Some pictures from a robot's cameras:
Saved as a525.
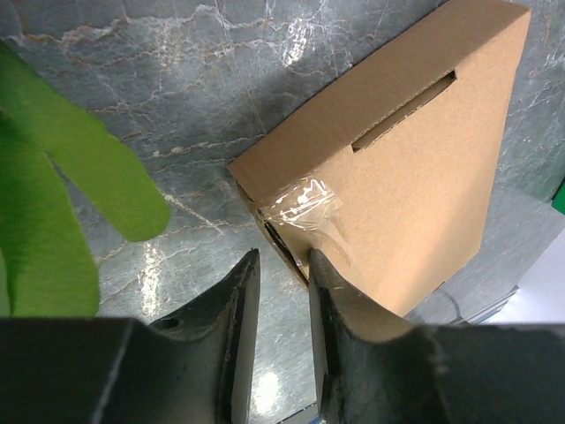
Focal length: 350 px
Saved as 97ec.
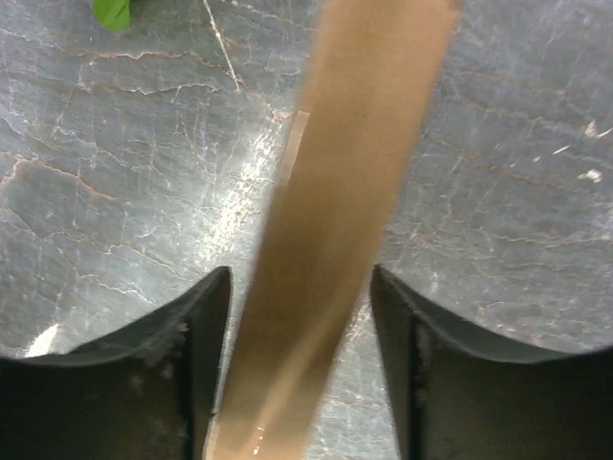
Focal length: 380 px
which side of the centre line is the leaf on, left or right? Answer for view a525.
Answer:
Left.
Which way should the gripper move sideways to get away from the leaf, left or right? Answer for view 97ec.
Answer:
Right.
